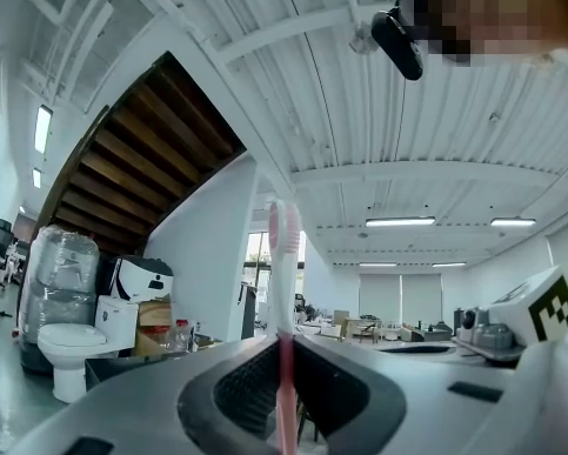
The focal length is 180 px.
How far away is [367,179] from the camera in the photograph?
7.067 ft

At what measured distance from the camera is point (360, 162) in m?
2.21

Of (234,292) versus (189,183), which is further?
(189,183)

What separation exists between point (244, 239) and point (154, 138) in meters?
1.41

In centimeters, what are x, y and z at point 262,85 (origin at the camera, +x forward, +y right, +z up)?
(144.3, -19.7, 134.0)

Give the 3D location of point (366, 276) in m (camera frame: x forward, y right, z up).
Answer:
(5.927, 3.002, -1.762)

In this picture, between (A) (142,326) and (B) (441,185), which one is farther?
(B) (441,185)

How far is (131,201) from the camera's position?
6.053 feet

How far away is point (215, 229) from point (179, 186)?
0.82 meters

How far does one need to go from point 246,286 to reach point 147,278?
110.4cm

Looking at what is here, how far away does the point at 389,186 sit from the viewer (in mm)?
2480

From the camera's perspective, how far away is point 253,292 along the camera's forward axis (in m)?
2.20

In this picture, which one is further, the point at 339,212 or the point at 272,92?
the point at 339,212

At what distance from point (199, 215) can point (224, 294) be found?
1057 millimetres

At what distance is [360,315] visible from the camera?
5454 mm

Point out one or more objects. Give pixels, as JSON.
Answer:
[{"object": "toothbrush", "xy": [281, 268]}]

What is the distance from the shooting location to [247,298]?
2.07 meters

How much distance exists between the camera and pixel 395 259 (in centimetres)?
464.2
